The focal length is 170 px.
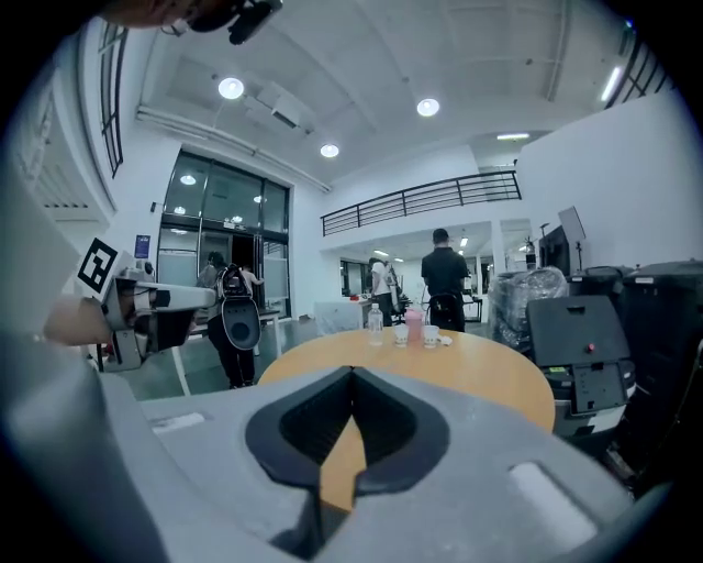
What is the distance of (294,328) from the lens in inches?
164.96

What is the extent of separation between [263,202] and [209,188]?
5.173ft

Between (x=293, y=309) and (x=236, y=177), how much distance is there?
4.252 meters

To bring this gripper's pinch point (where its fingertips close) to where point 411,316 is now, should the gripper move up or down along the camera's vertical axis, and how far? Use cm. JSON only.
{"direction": "down", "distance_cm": 11.4}

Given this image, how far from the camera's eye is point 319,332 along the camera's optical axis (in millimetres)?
3028

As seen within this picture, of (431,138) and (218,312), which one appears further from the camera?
(431,138)

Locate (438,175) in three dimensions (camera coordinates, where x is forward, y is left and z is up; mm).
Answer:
(3907, -2415, 3007)

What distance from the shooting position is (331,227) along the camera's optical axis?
18.782 feet

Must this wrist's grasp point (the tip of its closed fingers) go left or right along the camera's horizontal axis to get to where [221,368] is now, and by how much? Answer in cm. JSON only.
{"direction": "left", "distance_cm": 180.9}

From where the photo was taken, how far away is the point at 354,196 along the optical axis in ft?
17.342

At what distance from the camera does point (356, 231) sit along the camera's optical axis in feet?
16.872

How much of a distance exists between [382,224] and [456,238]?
2.369 m

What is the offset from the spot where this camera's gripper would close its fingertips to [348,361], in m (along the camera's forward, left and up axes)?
(0.506, 0.009, -0.255)

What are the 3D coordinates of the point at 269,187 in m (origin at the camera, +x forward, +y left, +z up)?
(4.526, 2.632, 2.995)

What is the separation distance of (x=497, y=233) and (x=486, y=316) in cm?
207.7

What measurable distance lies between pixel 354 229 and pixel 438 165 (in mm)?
3214

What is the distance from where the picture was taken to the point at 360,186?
5.158m

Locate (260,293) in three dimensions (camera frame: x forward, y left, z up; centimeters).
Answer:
(416.7, 249.3, -29.4)

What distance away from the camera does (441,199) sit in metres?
3.911

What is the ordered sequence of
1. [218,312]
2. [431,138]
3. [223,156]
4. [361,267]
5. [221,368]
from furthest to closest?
[361,267]
[431,138]
[223,156]
[221,368]
[218,312]

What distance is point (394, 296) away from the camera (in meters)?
2.749

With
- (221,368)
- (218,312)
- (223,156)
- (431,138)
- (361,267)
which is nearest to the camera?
(218,312)

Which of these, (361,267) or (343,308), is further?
(361,267)

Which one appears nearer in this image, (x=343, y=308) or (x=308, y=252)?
(x=343, y=308)

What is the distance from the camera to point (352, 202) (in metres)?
5.316

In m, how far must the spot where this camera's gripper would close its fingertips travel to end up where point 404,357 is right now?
0.601

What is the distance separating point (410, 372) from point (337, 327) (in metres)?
2.402
